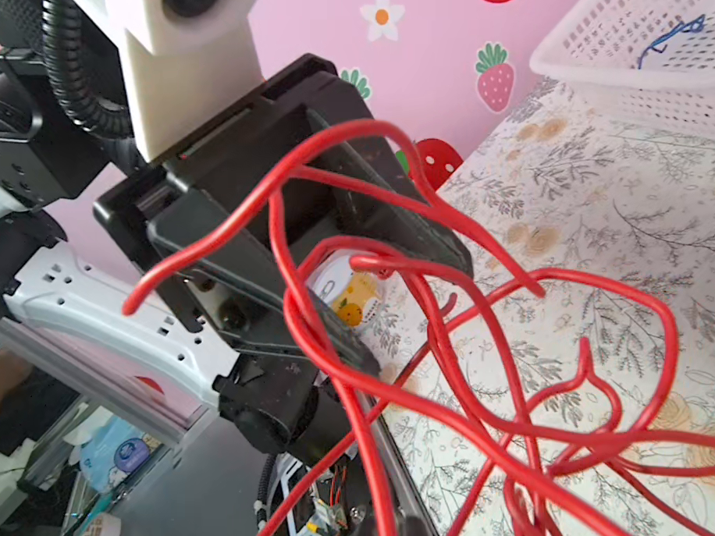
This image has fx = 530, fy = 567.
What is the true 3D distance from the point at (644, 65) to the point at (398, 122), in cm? 33.1 centimetres
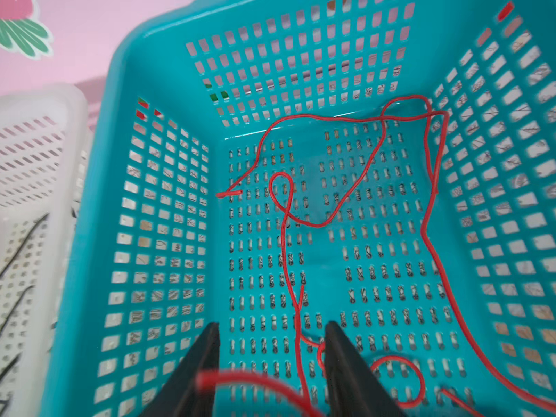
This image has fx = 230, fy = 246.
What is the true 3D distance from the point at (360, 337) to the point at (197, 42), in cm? 23.9 centimetres
